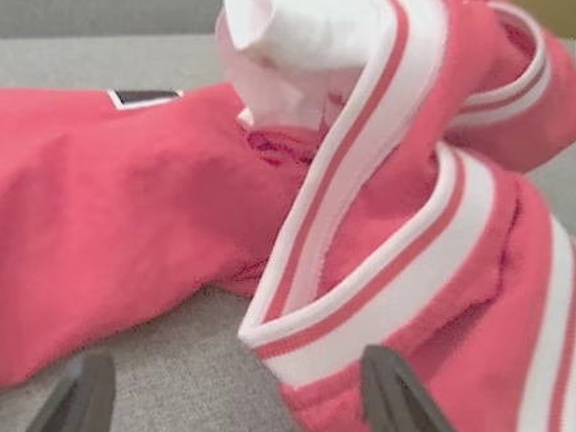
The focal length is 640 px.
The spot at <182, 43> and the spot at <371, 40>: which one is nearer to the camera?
The spot at <371, 40>, by the look of it.

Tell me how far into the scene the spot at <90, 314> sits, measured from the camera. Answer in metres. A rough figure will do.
Approximately 0.16 m.

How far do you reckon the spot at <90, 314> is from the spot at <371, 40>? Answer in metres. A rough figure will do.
That's roughly 0.10 m.

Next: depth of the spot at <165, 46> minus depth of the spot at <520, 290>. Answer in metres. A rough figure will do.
Roughly 0.19 m farther from the camera.

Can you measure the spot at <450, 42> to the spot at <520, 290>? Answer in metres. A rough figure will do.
They're about 0.06 m apart.

